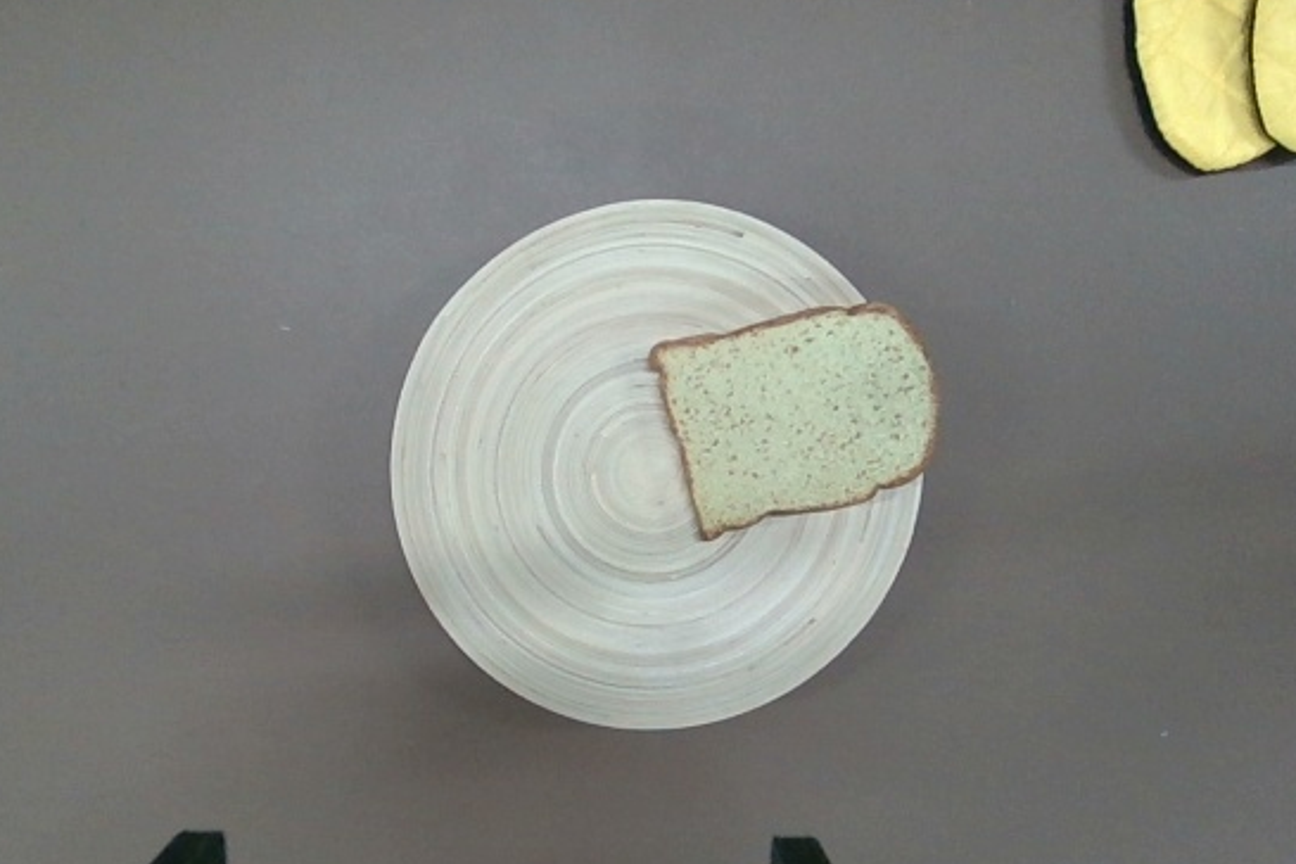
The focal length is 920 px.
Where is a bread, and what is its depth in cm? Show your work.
Pixel: (803, 411)
Opposite edges: (679, 442), (933, 380)
Span in pixels = sqrt((933 - 679)**2 + (442 - 380)**2) = 261 px
Real span ~ 13.7 cm
Depth = focal length * real span / span in pixels = 920 * 13.7 / 261 = 48.3 cm
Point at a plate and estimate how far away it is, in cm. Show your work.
Pixel: (561, 561)
Opposite edges: (568, 219), (725, 717)
Span in pixels = sqrt((725 - 568)**2 + (717 - 219)**2) = 522 px
Real span ~ 29.7 cm
Depth = focal length * real span / span in pixels = 920 * 29.7 / 522 = 52.3 cm
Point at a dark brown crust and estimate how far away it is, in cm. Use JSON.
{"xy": [867, 307], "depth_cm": 47.7}
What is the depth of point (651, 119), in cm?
51.9
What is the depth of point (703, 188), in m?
0.527
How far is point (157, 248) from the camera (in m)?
0.526
